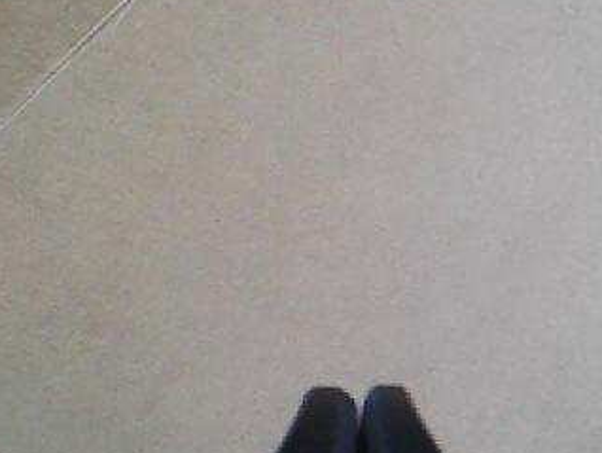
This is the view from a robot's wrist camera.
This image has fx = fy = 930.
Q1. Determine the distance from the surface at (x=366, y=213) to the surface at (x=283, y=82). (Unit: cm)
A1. The distance is about 6.2 cm.

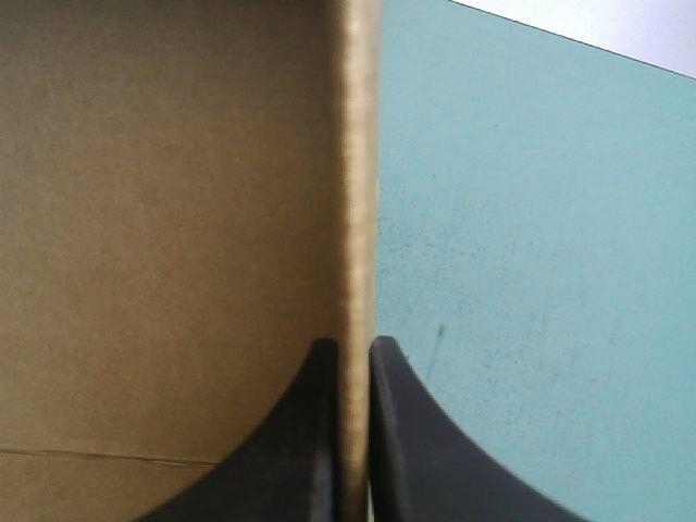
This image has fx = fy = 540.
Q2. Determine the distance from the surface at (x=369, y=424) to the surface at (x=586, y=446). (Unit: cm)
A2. The distance is about 40.9 cm.

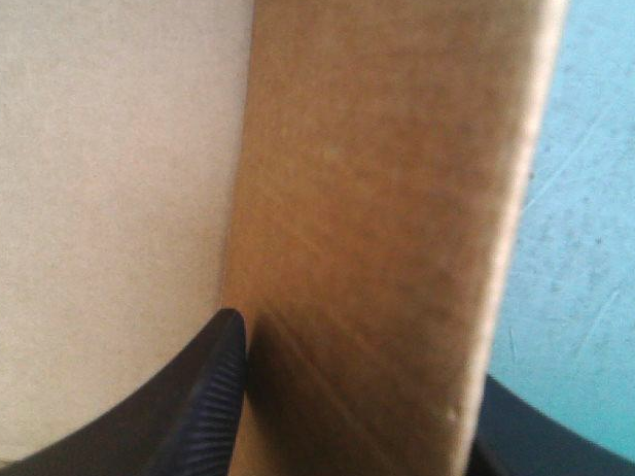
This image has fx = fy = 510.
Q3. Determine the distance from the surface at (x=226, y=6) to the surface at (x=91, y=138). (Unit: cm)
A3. The distance is about 5.7 cm.

